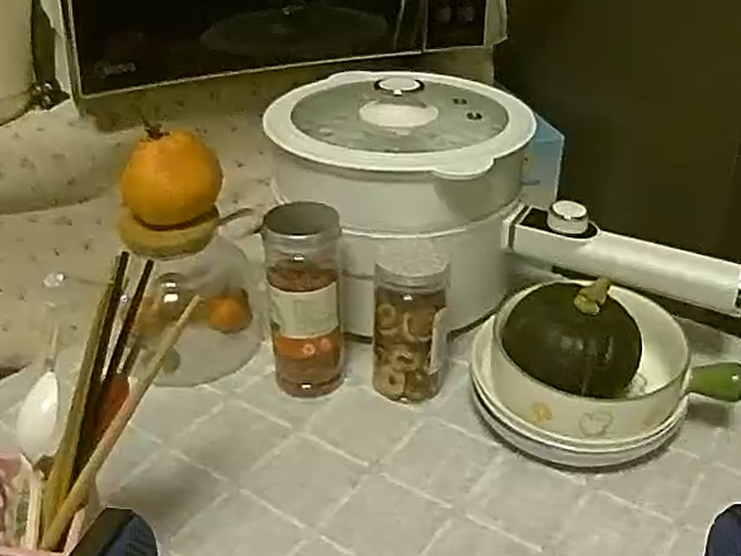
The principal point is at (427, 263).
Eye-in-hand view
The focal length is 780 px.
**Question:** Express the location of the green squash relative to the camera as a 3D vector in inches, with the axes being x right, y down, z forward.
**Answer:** (3.6, 0.9, 21.3)

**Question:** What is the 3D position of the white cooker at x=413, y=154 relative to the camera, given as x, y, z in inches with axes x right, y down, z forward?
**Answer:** (-0.7, -4.5, 23.1)

